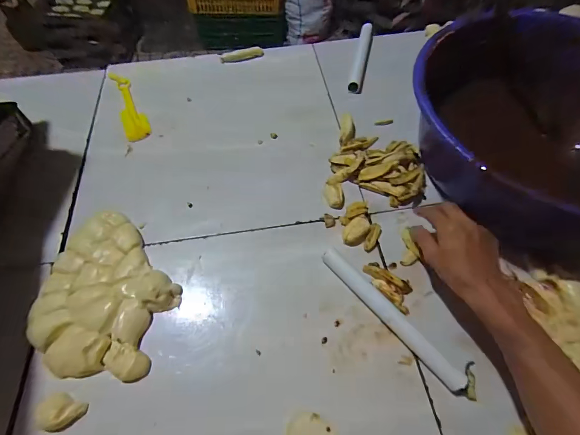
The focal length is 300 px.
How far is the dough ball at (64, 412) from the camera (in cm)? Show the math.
Opposite edges: (34, 411), (87, 411)
Physical size ≈ 6.3 cm
Size in the image = 87 - 34 = 53 px
Distance = focal length × physical size / size in the image = 300 × 6.3 / 53 = 35.7 cm
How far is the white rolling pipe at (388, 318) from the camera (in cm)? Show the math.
Opposite edges: (326, 251), (463, 388)
Physical size ≈ 26.5 cm
Size in the image = √((463 - 326)² + (388 - 251)²) = 194 px
Distance = focal length × physical size / size in the image = 300 × 26.5 / 194 = 41.0 cm
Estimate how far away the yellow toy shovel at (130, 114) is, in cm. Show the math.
Opposite edges: (116, 74), (136, 142)
Physical size ≈ 15.4 cm
Size in the image = √((136 - 116)² + (142 - 74)²) = 71 px
Distance = focal length × physical size / size in the image = 300 × 15.4 / 71 = 65.1 cm
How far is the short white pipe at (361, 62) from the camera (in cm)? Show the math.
Opposite edges: (368, 22), (353, 93)
Physical size ≈ 17.0 cm
Size in the image = √((368 - 353)² + (93 - 22)²) = 73 px
Distance = focal length × physical size / size in the image = 300 × 17.0 / 73 = 69.9 cm
